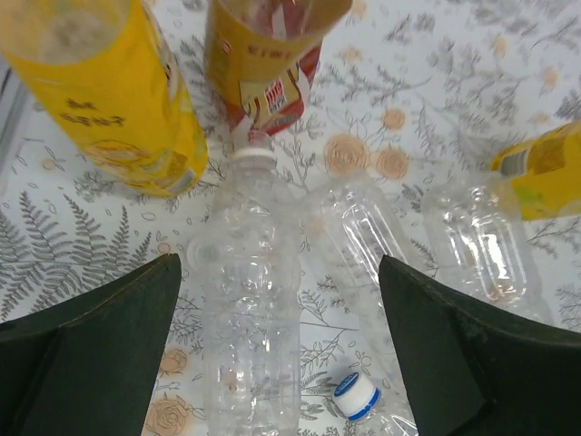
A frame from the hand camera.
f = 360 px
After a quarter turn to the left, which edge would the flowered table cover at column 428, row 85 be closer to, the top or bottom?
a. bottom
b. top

b. top

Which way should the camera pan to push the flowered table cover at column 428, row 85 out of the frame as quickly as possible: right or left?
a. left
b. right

a. left

